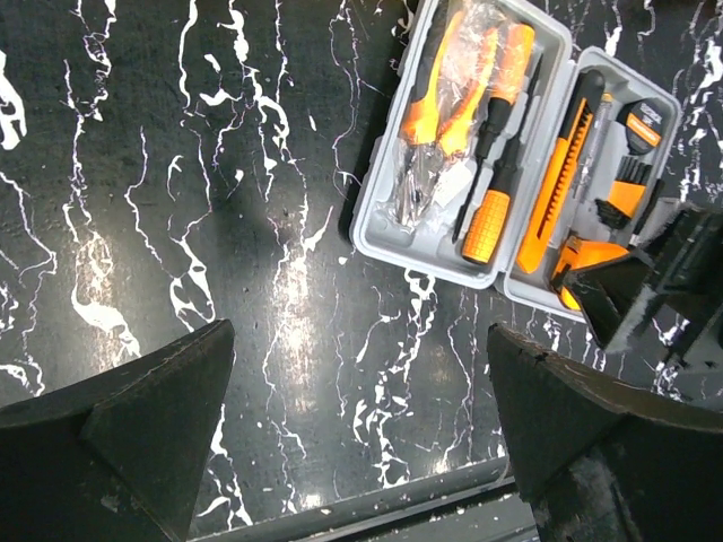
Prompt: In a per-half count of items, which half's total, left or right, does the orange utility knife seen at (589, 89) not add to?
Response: left

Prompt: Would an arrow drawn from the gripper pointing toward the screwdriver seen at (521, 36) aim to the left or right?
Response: right

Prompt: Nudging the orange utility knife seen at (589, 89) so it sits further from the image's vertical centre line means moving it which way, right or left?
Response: right

